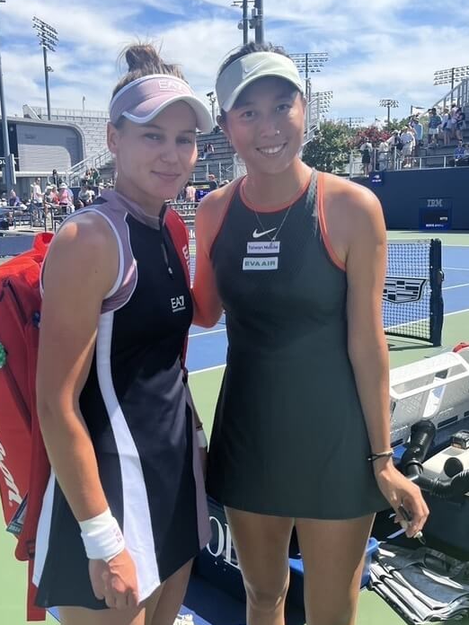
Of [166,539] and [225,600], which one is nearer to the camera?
[166,539]

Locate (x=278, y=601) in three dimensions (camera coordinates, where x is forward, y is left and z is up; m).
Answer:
(2.23, -0.15, -0.98)

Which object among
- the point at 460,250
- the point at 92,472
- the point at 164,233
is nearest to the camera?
the point at 92,472

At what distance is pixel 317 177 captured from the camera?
2.03 metres

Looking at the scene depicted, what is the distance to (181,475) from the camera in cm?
189

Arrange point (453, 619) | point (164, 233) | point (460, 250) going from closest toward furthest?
point (164, 233) → point (453, 619) → point (460, 250)

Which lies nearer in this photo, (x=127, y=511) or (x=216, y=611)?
(x=127, y=511)

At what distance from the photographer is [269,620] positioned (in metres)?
2.22

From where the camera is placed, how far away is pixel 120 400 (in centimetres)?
170

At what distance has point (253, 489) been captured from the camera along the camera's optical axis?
2062 millimetres

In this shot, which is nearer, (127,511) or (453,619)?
(127,511)

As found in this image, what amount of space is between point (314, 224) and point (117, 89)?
681mm

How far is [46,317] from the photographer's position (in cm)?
153

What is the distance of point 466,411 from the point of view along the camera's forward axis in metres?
3.74

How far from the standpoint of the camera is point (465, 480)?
9.78 ft

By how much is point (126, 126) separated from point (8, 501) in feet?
3.73

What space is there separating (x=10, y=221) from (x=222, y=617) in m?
25.1

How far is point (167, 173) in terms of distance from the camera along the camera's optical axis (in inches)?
71.1

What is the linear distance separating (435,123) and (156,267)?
3438cm

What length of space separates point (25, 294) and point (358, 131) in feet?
207

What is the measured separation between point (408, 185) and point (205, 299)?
25.0m

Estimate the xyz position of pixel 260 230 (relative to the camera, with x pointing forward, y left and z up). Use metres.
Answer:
(2.00, -0.08, 0.25)

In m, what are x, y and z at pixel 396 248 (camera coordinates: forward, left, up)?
(14.98, -3.69, 1.46)
